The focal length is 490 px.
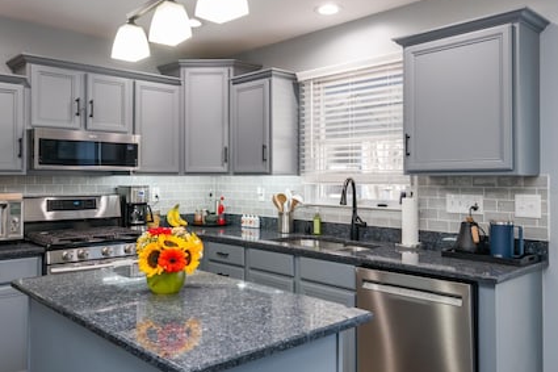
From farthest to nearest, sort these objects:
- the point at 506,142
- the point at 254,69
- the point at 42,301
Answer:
the point at 254,69, the point at 506,142, the point at 42,301

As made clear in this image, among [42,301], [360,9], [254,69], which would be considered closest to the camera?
[42,301]

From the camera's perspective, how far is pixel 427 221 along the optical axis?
10.9ft

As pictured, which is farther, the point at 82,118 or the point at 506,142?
the point at 82,118

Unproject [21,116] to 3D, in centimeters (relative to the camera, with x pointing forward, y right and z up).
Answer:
(330, -180, 49)

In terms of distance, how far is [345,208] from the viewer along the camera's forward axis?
3.85 metres

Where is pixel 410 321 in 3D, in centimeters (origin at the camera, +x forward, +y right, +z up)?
(265, 68, -71)

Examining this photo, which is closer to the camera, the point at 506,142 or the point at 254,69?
the point at 506,142

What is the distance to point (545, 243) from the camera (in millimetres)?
2841

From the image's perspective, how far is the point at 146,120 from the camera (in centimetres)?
402

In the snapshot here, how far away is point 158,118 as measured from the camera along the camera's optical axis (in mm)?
4098

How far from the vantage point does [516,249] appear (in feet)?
9.20

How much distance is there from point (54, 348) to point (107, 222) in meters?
2.28

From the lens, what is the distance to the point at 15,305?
3.01 m

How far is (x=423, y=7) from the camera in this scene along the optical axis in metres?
3.33

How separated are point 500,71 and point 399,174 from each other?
3.45 ft

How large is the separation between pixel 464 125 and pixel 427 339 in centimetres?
117

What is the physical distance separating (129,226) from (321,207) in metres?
1.61

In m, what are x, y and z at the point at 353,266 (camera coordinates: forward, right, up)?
(2.92, 0.43, -0.47)

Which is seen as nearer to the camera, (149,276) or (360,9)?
(149,276)

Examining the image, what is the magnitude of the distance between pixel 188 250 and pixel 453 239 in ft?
6.24

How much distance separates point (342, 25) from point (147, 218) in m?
2.22

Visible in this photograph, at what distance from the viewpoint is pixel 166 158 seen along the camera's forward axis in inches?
164
